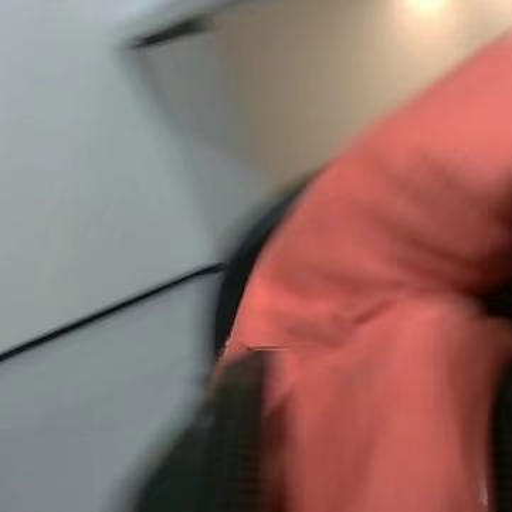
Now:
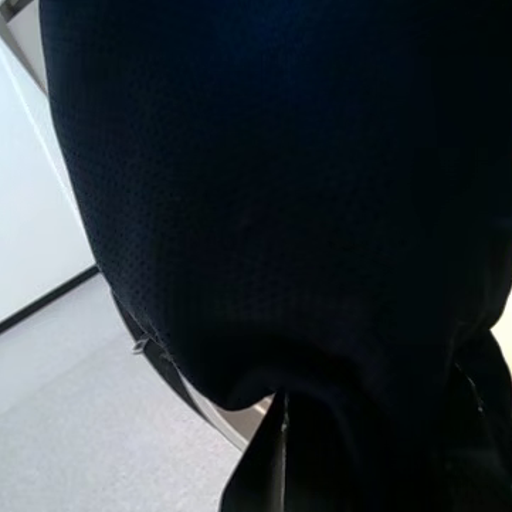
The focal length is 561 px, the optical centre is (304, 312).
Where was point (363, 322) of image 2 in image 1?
moved
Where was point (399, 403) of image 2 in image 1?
moved
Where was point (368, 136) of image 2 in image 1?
moved
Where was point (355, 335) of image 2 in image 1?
moved
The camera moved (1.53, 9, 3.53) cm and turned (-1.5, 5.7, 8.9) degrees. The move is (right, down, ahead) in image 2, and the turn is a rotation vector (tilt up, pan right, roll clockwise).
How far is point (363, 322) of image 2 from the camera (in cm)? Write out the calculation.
Same point in image 1: it moved, so can't triangulate
Depth ≈ 8.8 cm
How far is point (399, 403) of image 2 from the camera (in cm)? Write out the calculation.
Same point in image 1: it moved, so can't triangulate
Depth ≈ 8.7 cm
